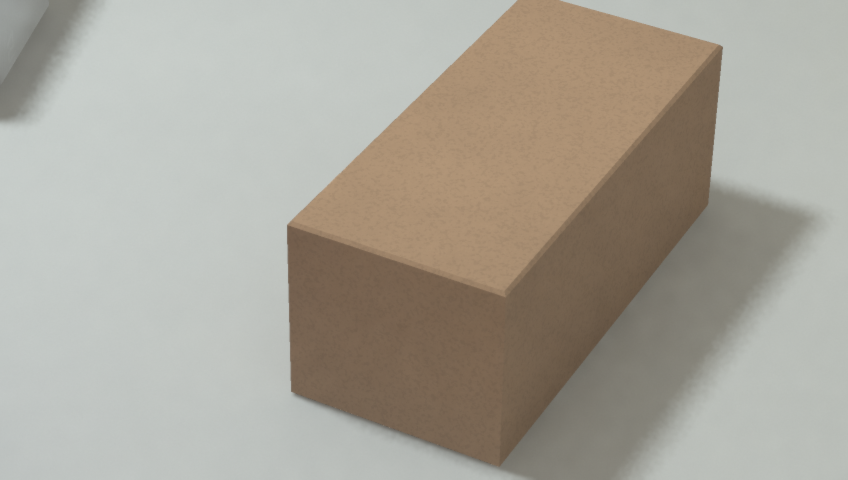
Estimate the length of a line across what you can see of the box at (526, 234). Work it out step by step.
Actual size ≈ 7.3 cm
Opposite edges: (389, 125), (622, 310)
Size in the image = √((622 − 389)² + (310 − 125)²) = 298 px
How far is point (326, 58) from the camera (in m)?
0.691
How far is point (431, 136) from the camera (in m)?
0.571
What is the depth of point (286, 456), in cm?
55.3
